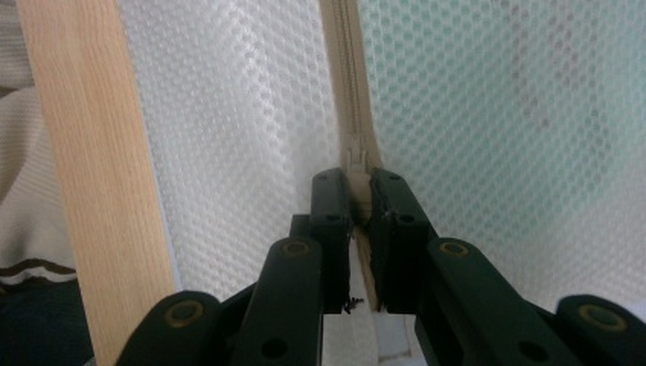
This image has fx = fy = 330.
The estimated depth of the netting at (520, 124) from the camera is 13.3 cm.
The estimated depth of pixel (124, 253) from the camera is 15.2 cm.
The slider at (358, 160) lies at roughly 11.5 cm from the camera.
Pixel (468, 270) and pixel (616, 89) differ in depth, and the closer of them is pixel (468, 270).
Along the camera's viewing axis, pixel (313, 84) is 13.2 cm out.
